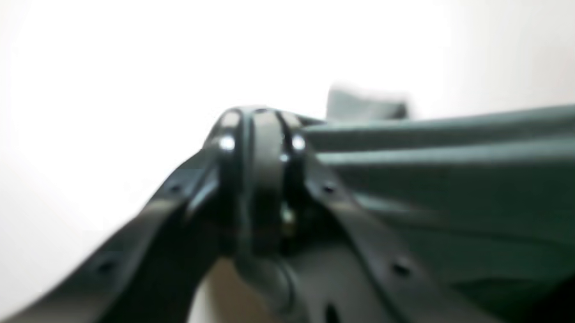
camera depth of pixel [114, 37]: 14 in.
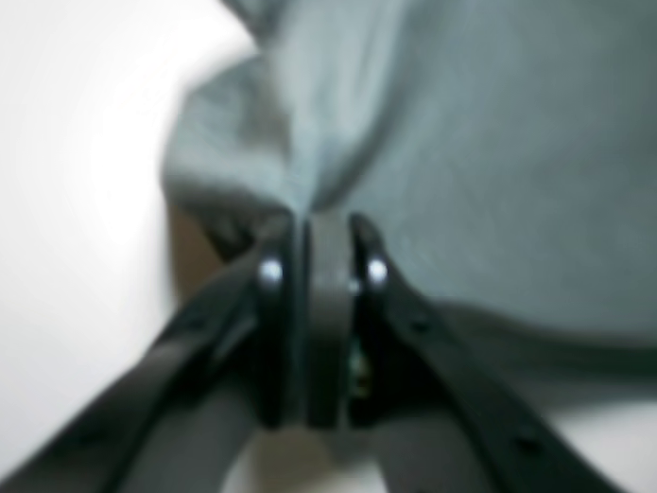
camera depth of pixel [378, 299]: 4 in.
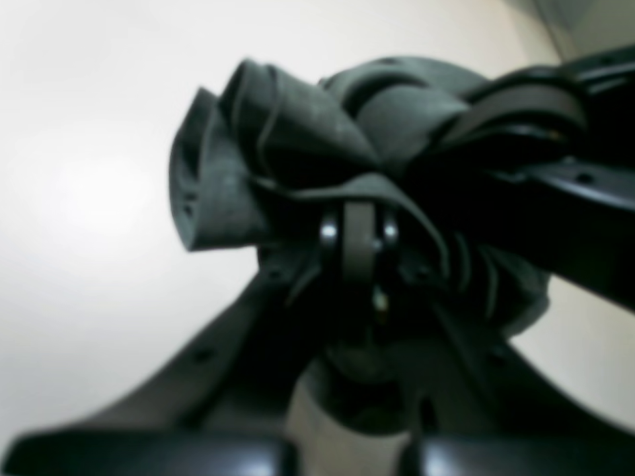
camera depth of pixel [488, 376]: 2 in.
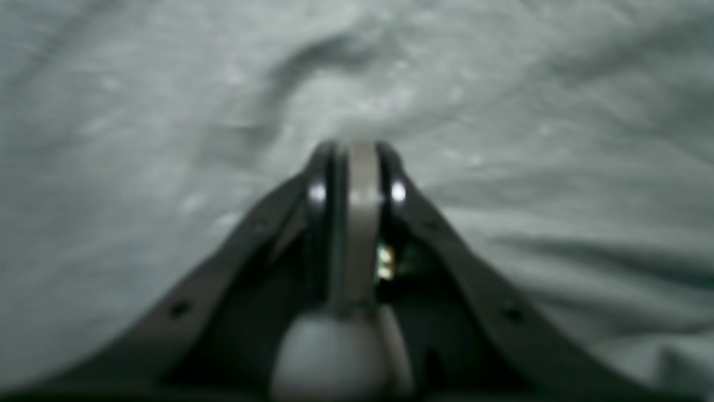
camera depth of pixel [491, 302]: 3 in.
